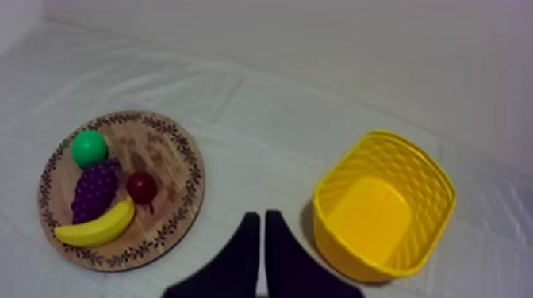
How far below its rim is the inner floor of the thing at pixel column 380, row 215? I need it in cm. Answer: 10.0
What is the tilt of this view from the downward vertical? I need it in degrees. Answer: 36
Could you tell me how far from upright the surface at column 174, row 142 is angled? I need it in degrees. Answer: 82
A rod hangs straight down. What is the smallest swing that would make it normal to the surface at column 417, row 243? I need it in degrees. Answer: 78
